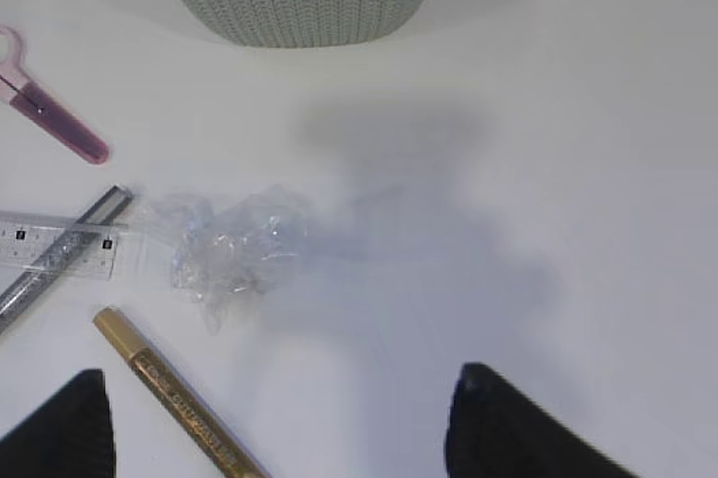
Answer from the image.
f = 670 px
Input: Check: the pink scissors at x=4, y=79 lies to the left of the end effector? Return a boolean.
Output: True
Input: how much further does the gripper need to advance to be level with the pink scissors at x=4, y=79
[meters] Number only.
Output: 0.320
